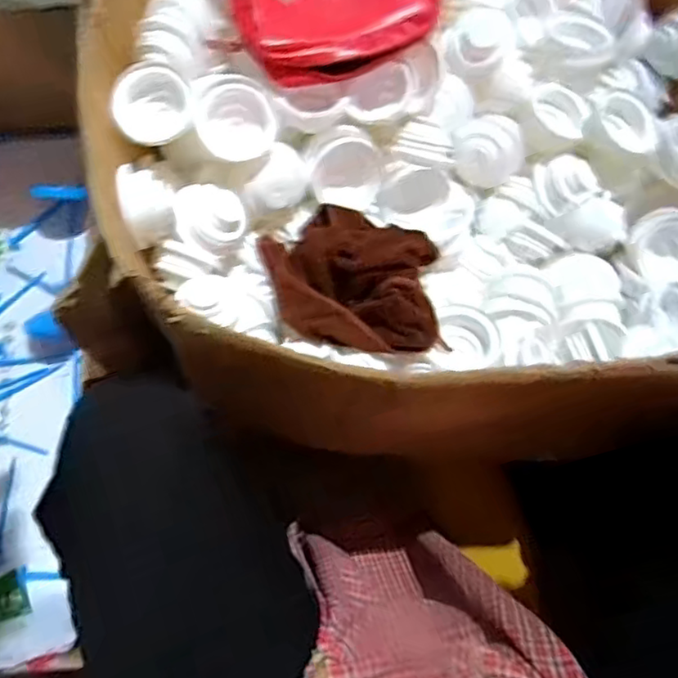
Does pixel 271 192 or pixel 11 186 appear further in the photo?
pixel 11 186

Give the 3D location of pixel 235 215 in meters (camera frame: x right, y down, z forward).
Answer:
(-0.099, -0.119, 0.582)

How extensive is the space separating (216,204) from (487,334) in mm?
279

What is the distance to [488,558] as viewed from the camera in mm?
822

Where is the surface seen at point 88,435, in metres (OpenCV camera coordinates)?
(-0.193, 0.072, 0.469)

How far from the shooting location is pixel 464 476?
82.2cm

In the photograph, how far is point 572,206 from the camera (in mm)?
678

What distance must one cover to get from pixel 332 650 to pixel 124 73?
49.5cm

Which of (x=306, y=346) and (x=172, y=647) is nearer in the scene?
(x=172, y=647)

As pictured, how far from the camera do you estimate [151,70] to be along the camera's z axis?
0.536 meters

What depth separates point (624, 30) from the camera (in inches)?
27.95

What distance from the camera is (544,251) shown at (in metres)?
0.707

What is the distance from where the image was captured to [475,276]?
67.0 cm

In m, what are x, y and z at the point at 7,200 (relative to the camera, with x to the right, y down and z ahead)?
(-0.464, -0.195, 0.836)

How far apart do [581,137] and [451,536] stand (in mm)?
509

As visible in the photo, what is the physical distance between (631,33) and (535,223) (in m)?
0.243

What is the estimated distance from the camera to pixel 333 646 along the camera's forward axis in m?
0.436

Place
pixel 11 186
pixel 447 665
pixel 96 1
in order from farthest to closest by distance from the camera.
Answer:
pixel 11 186 → pixel 96 1 → pixel 447 665

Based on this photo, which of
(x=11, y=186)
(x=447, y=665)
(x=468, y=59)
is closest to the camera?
(x=447, y=665)

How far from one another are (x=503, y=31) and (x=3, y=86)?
636mm

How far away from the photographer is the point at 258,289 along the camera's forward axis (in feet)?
1.951

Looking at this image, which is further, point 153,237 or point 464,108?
point 464,108

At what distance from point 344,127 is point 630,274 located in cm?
34.2
